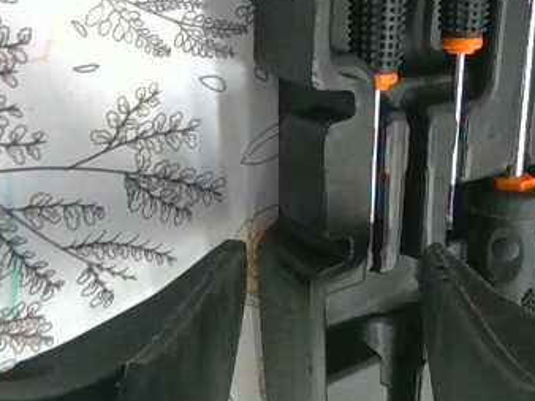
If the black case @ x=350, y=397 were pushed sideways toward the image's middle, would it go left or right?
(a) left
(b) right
a
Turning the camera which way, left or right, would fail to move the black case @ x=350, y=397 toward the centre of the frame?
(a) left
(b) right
a
